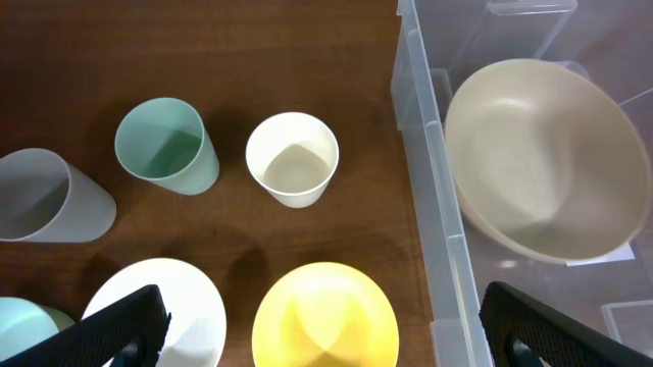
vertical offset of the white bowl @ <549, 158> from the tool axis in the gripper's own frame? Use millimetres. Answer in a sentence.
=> The up/down offset of the white bowl @ <549, 158> from the tool axis, in the tool frame, is 64 mm down.
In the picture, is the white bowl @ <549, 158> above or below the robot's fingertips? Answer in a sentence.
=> The white bowl @ <549, 158> appears above the robot's fingertips in the picture.
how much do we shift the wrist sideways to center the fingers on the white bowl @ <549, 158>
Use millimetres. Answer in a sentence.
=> To be in line with the white bowl @ <549, 158>, the fingertips should slide 249 mm to the right.
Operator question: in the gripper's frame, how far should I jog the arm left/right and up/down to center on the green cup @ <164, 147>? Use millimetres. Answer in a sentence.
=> The in-plane displacement from the gripper axis to the green cup @ <164, 147> amounts to 168 mm to the left and 43 mm down.
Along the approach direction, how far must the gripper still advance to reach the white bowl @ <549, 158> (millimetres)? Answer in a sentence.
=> In the gripper's forward direction, the gap from the tips to the white bowl @ <549, 158> measures 275 mm.
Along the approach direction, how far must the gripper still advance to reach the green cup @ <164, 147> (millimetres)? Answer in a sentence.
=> The remaining forward travel before the fingers are even with the green cup @ <164, 147> is 251 mm.
